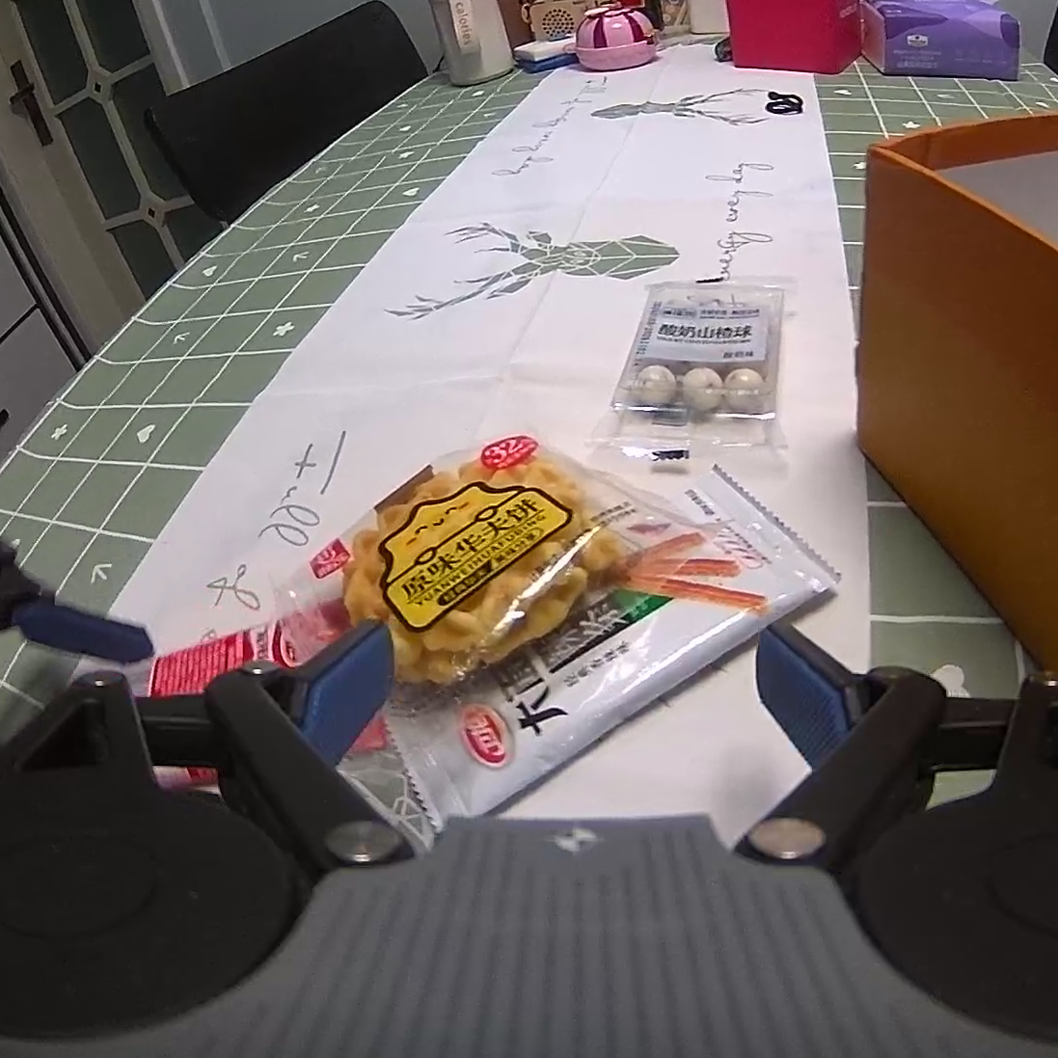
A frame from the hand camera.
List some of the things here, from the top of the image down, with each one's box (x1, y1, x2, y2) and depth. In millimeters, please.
black chair: [144, 1, 426, 224]; 668 mm
pink striped round container: [576, 7, 657, 71]; 679 mm
white plastic snack packet: [595, 282, 784, 462]; 280 mm
packaged waffle: [279, 435, 709, 686]; 201 mm
white plastic snack packet: [386, 468, 839, 827]; 207 mm

